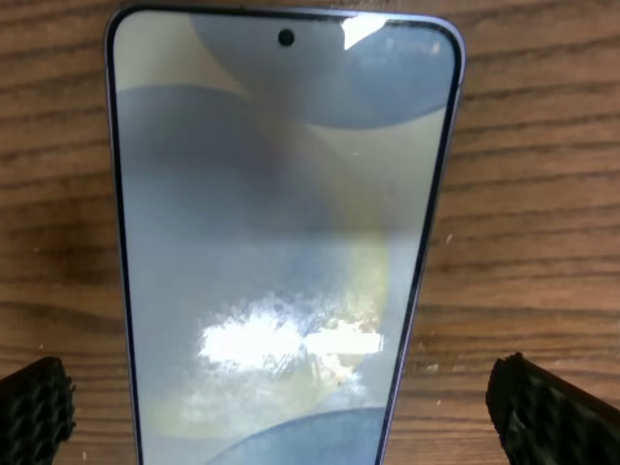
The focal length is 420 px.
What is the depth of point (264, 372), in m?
0.116
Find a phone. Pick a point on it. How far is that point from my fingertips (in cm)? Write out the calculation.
Where the fingertips would meet: pixel (266, 381), depth ≈ 9.5 cm
Phone: pixel (283, 107), depth ≈ 9.1 cm
Forward = object depth - fingertip depth = 9.1 - 9.5 = -0.4 cm
Right of the fingertips ≈ 0.4 cm
Down from the fingertips ≈ -6.1 cm
Total distance = √(forward² + right² + down²) = √((-0.4)² + 0.4² + (-6.1)²) = 6.1 cm
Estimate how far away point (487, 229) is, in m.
0.111
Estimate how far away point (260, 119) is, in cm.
9.2
